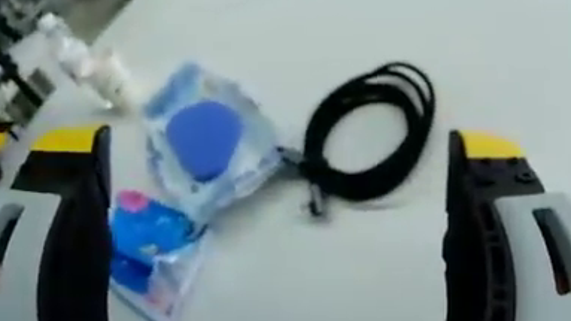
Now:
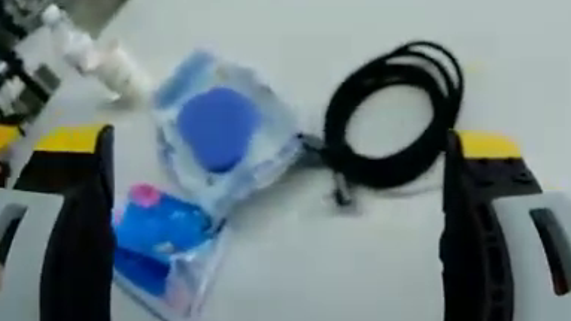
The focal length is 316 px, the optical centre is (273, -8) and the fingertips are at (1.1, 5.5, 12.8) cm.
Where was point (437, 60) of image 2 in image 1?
[413, 80]
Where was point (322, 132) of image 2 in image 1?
[302, 146]
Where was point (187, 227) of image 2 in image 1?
[171, 232]
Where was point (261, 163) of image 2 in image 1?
[243, 173]
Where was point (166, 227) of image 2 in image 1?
[151, 231]
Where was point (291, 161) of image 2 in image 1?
[270, 173]
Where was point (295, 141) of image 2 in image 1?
[275, 154]
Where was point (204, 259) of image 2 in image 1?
[186, 261]
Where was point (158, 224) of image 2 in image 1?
[145, 228]
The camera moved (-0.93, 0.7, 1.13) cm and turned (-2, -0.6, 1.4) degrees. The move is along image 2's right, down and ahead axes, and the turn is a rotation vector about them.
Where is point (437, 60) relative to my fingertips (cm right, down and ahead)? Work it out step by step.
Same point in image 1: (413, 80)
Lens distortion: too large to triangulate
Estimated depth ≈ 21.3 cm
Right of the camera ≈ 12.5 cm
Down from the camera ≈ 5.1 cm
From the fingertips = (right, down, depth) − fingertips = (12.5, 5.1, 21.3) − (1.1, 5.5, 12.8) = (11.4, -0.4, 8.5) cm
Would the fingertips close on that exact spot? no
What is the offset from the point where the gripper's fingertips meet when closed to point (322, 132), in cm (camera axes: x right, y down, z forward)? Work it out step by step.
Same point in image 1: (302, 146)
Lens distortion: too large to triangulate
Estimated depth ≈ 21.9 cm
Right of the camera ≈ 3.7 cm
Down from the camera ≈ 10.5 cm
From the fingertips = (right, down, depth) − fingertips = (3.7, 10.5, 21.9) − (1.1, 5.5, 12.8) = (2.6, 5.0, 9.1) cm
Would the fingertips close on that exact spot? no
